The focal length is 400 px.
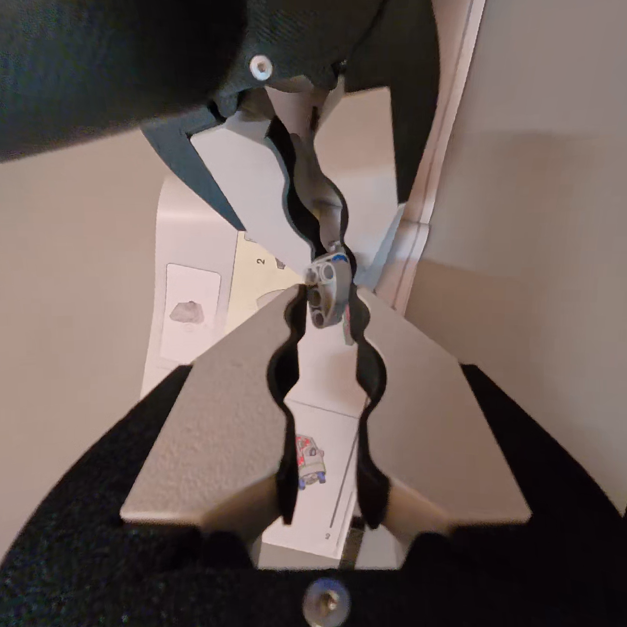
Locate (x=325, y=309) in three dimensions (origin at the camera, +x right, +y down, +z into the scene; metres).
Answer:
(0.005, -0.001, 0.148)

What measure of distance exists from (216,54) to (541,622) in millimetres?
81

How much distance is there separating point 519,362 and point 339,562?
0.16 m

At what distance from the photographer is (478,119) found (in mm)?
187

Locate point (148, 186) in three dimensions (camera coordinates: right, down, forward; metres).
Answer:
(-0.083, -0.063, 0.206)

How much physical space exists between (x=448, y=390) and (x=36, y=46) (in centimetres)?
8.5

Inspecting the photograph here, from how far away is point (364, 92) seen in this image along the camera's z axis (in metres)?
0.12

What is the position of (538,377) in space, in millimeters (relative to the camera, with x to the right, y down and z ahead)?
(119, 34, 203)

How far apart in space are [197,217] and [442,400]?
0.16m

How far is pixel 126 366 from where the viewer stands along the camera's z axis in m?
0.22

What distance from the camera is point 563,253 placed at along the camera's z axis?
19.3 centimetres

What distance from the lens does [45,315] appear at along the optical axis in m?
0.22

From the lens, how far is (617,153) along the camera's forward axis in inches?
7.24

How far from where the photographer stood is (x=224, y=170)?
0.459 feet

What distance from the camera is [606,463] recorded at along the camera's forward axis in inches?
8.13

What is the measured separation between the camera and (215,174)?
0.14m
